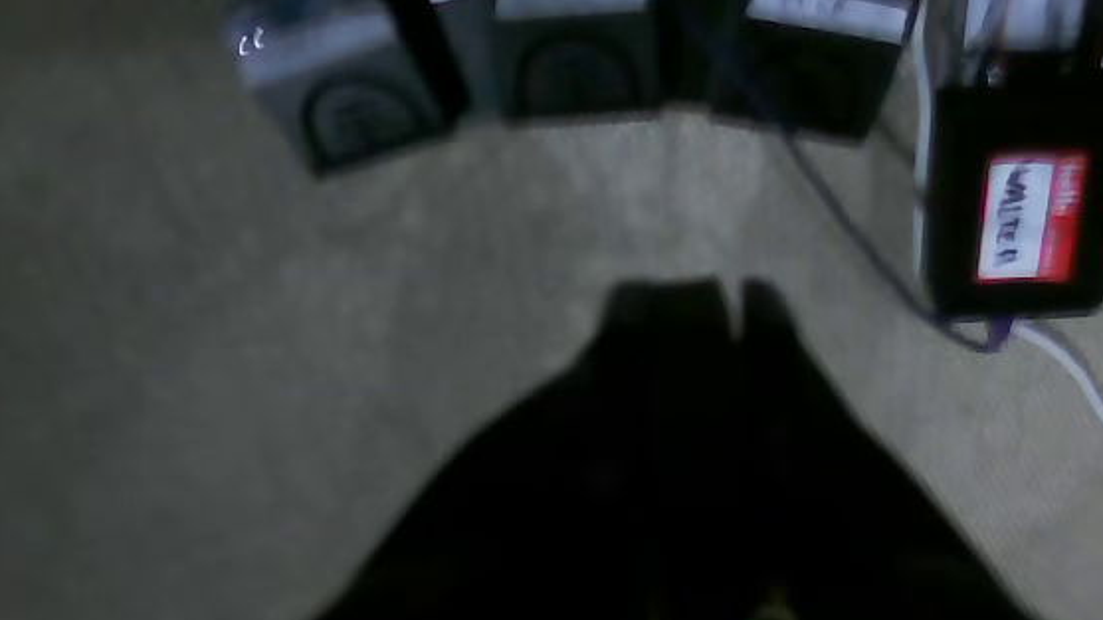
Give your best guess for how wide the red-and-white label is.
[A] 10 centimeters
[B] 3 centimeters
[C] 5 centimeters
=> C
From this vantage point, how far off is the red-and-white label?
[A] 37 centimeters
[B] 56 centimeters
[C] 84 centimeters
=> B
